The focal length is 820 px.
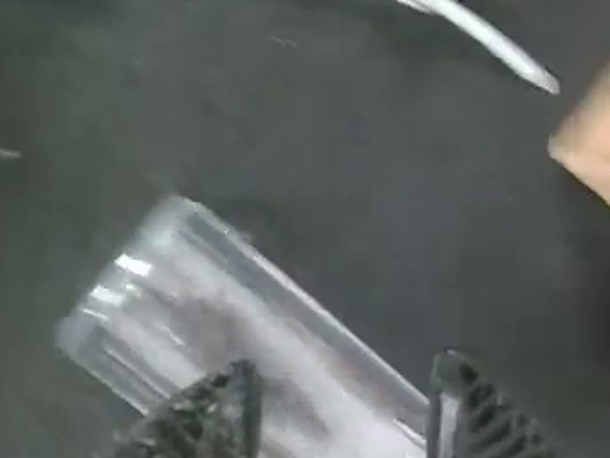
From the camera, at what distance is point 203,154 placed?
0.19 meters

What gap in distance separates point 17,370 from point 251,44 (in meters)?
0.09

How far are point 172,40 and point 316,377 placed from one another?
0.266 ft

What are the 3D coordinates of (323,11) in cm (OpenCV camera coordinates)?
(0.4, -4.7, 18.2)

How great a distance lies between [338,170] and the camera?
188 millimetres

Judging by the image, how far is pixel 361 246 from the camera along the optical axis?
0.624ft

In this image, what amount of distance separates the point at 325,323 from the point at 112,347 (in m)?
0.05

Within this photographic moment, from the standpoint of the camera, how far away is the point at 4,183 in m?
0.19

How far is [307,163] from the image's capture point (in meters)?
0.19

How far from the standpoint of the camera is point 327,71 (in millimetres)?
185

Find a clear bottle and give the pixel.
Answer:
[181,307]

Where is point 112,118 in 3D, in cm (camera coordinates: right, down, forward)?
(-4.3, -2.5, 18.7)

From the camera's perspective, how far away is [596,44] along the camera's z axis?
0.18 metres

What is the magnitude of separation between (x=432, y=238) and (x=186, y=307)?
5.9cm

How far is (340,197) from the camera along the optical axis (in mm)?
189
